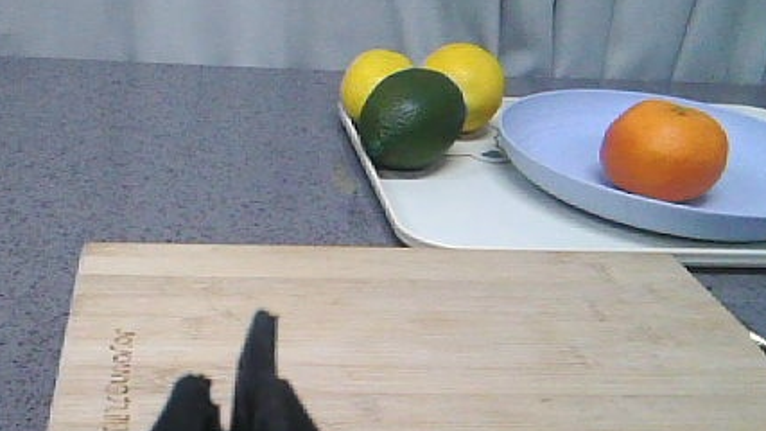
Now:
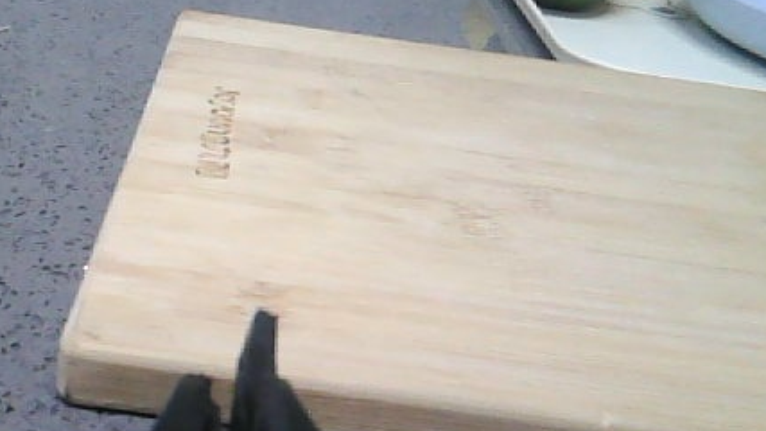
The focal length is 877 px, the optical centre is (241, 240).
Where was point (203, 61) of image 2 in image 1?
[104, 302]
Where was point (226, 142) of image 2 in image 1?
[126, 391]
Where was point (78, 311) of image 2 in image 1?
out of view
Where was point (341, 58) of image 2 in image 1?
[217, 276]
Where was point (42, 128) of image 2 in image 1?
out of view
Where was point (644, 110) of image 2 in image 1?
[458, 292]
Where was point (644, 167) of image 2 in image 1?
[452, 357]
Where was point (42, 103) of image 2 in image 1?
out of view
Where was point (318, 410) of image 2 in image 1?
out of view
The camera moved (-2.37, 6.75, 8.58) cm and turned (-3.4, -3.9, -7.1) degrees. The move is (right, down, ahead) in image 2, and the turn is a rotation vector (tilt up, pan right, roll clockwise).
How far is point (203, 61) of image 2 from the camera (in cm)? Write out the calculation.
Match in image 1: (104, 302)
Lens distortion: small
With the camera's turn undone = (104, 302) rotated by (3.4, 3.9, 7.1) degrees = (161, 236)
Shift in y = 236 - 61 = 175 px
Pixels from centre = 236 - 240 = -4 px
Depth = (focal length * move down - pixels from centre * move ahead) / shift = (877 * 6.75 - (-4) * 8.58) / 175 = (5919.75 - (-34.32)) / 175 = 5954.07 / 175 = 34.0 cm
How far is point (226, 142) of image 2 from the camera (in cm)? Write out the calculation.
Match in image 1: (126, 391)
Lens distortion: small
With the camera's turn undone = (126, 391) rotated by (3.4, 3.9, 7.1) degrees = (173, 326)
Shift in y = 326 - 142 = 184 px
Pixels from centre = 326 - 240 = 86 px
Depth = (focal length * move down - pixels from centre * move ahead) / shift = (877 * 6.75 - 86 * 8.58) / 184 = (5919.75 - 737.88) / 184 = 5181.87 / 184 = 28.2 cm
